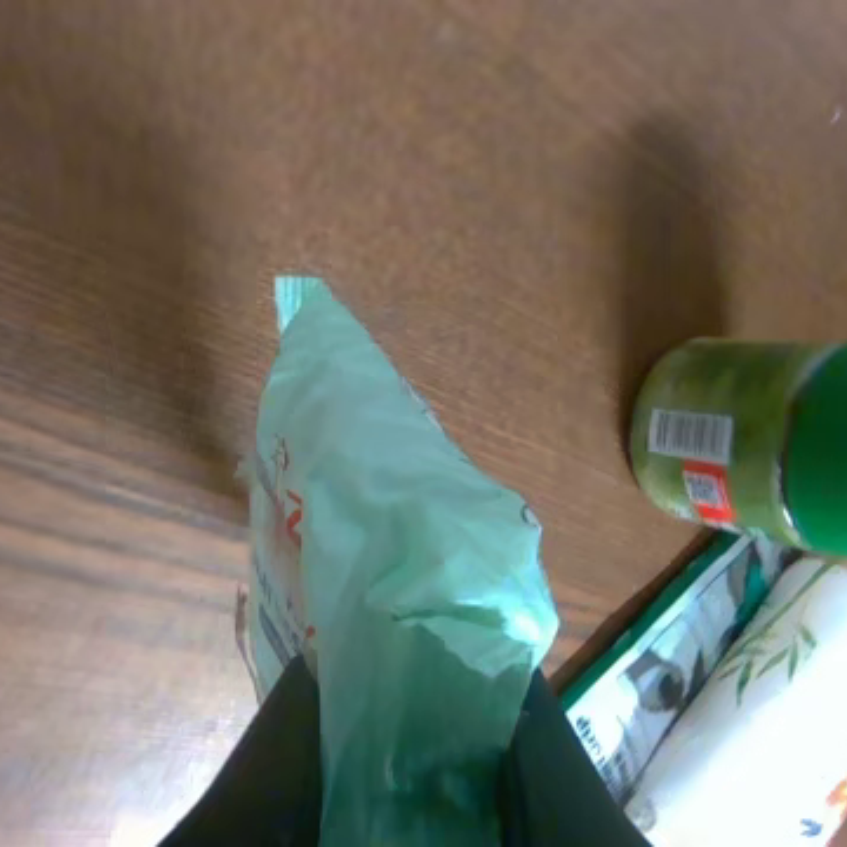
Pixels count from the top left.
- what sideways move puts the gripper in line with the green-lidded jar @ (796, 436)? A rough figure will do. Don't use digits.
- Right by one hundred fourteen millimetres
- what sideways move puts the gripper in line with the barcode @ (685, 434)? A rough figure will do. Don't use digits.
- Right by ninety-three millimetres
- Determine whether the pale blue-green packet @ (398, 587) is within 10 millimetres of the end-effector fingertips. True or false?
- False
- How far is the green-lidded jar @ (796, 436) in front of your fingers, counting only the gripper's forward direction? A rough figure will do. Don't use digits.
- One hundred twenty-seven millimetres
- Teleop check — nudging the hand 380 millimetres forward, would it still be short of the barcode @ (685, 434)? True or false?
- False
